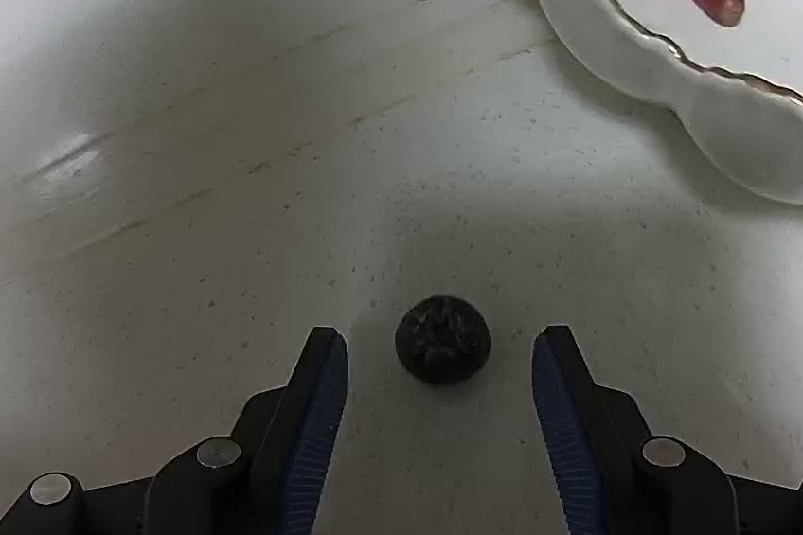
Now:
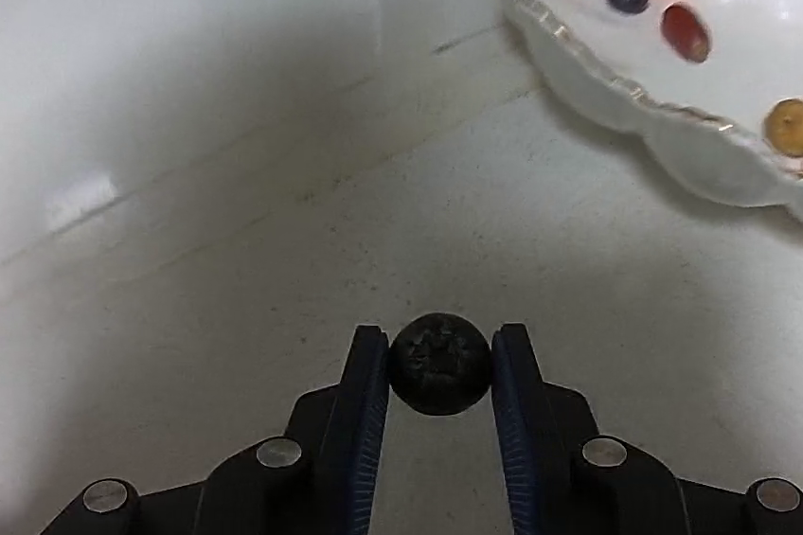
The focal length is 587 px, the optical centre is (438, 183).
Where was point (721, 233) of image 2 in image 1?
[752, 230]
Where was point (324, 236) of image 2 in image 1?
[278, 213]
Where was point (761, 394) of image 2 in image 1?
[798, 429]
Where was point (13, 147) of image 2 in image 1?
out of view
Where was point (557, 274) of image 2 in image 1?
[560, 271]
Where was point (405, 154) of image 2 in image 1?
[381, 117]
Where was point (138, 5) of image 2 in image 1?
out of view
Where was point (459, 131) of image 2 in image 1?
[447, 91]
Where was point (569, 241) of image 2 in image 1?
[576, 231]
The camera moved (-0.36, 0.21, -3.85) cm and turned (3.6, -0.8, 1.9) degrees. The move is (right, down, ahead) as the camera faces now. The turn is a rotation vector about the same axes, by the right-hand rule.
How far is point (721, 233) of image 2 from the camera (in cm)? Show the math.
In image 1: (752, 230)
Lens distortion: too large to triangulate
Depth by eye ≈ 19.4 cm
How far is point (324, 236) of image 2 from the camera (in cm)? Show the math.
In image 1: (278, 213)
Lens distortion: small
Corrected for the turn = (278, 213) rotated by (-3.6, 0.8, -1.9) degrees = (288, 255)
Disparity in x = 288 - 324 = -36 px
Pixels from centre = 288 - 438 = -150 px
Depth = (focal length · move right - pixels from centre · move ahead) / disparity = (587 · (-0.36) - (-150) · (-3.85)) / (-36) = (-211.32 - 577.5) / (-36) = -788.82 / (-36) = 21.9 cm
